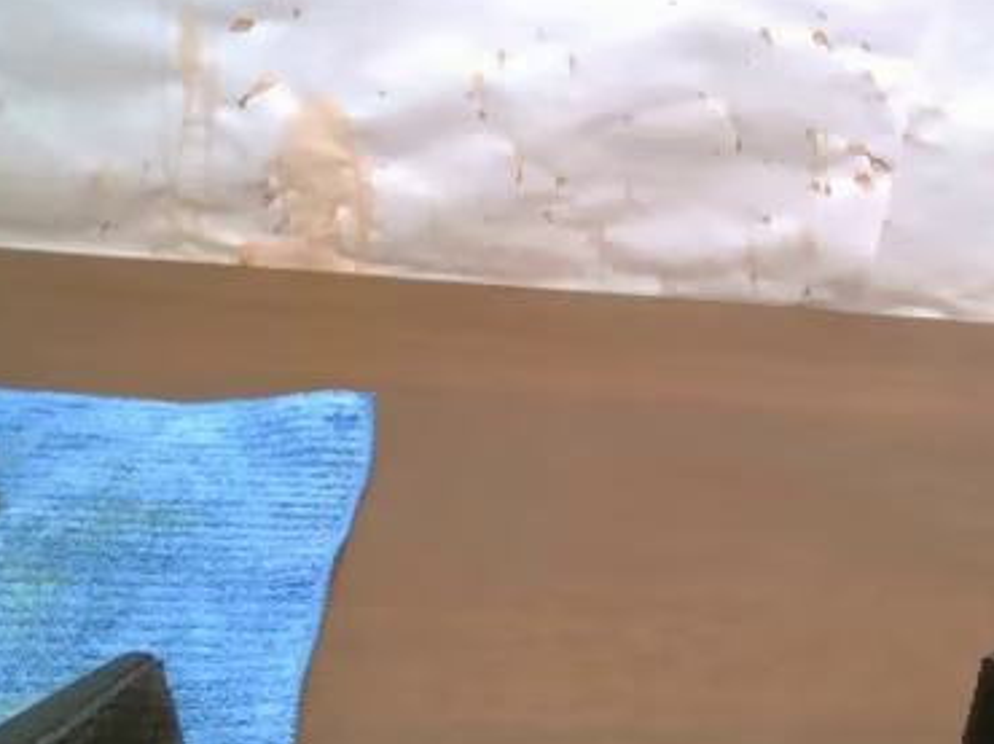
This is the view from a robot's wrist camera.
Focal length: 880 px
<question>How far to the side of the end effector does the cloth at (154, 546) lie, in m?</question>
<answer>0.171 to the left</answer>
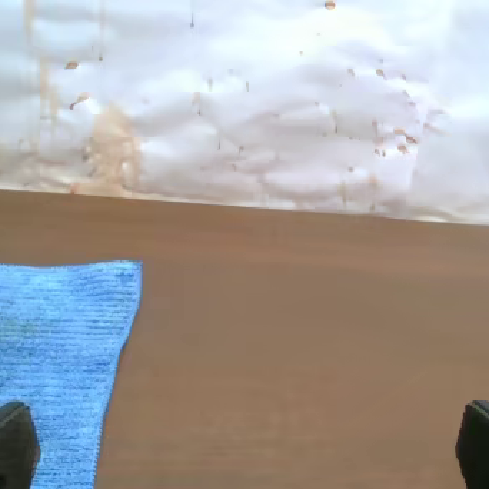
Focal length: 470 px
<question>How far to the side of the end effector does the cloth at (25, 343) lie, in m?</question>
<answer>0.170 to the left</answer>
